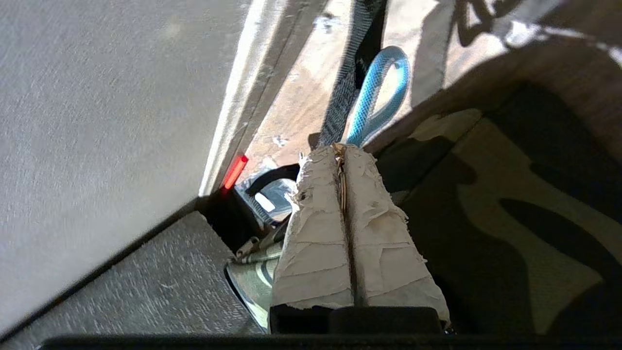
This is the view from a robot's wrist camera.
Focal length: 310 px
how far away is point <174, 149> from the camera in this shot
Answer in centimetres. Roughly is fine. 36
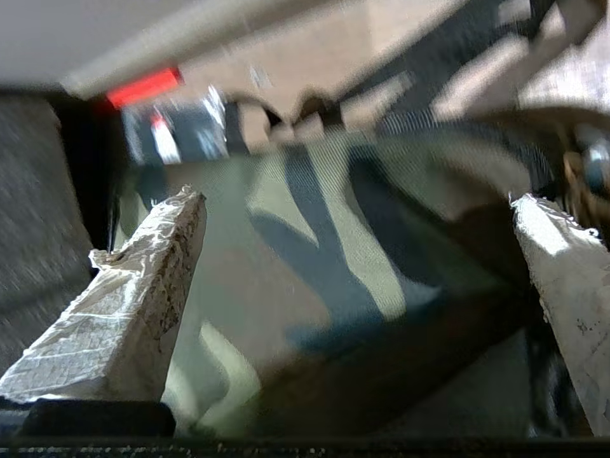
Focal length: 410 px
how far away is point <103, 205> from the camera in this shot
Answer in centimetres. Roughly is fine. 60
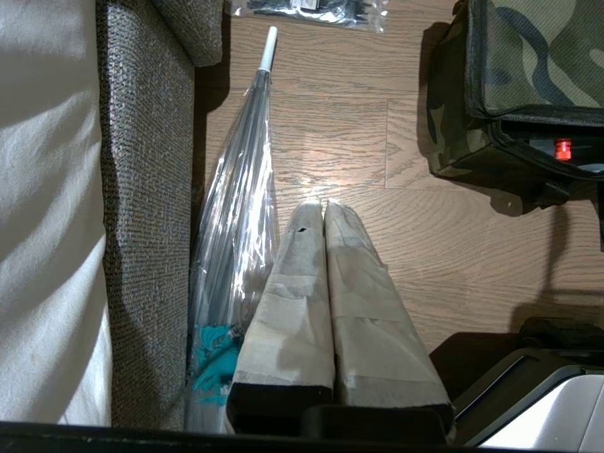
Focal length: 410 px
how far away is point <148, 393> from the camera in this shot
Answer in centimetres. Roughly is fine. 35
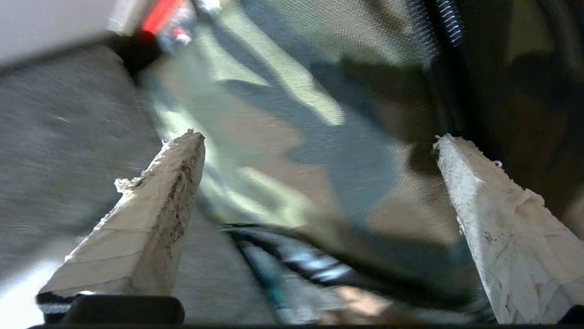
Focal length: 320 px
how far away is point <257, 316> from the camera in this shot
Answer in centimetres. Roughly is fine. 73
